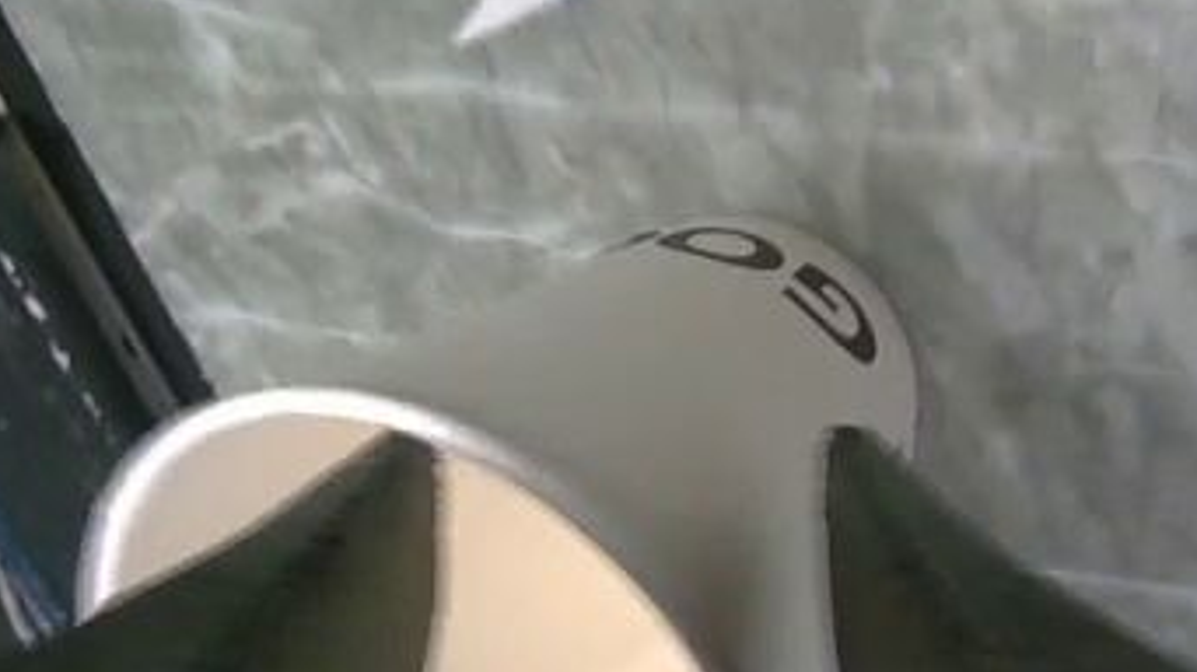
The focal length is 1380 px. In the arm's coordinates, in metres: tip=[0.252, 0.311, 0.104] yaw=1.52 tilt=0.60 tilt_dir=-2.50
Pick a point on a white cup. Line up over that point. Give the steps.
White cup: pixel (628, 421)
Spot straight below the gripper: (687, 392)
Offset right in the picture ≈ 0.002 m
Offset up in the picture ≈ 0.006 m (measured parallel to the ground, though from here the point appears below the landing spot)
Picture right, in the arm's axes = (cos(yaw), sin(yaw)) = (cos(1.52), sin(1.52)) = (0.051, 0.999)
Picture up, in the arm's axes = (-sin(yaw), cos(yaw)) = (-0.999, 0.051)
Move = offset right · picture right + offset up · picture up = 0.002 · (0.051, 0.999) + 0.006 · (-0.999, 0.051) = (-0.006, 0.002) m
Goal = tip + move = (0.252, 0.311) + (-0.006, 0.002) = (0.246, 0.313) m
Length of the move = √((-0.006)² + 0.002²) = 0.006 m
Lined up already (within 0.02 m)? 0.006 < 0.02, so yes
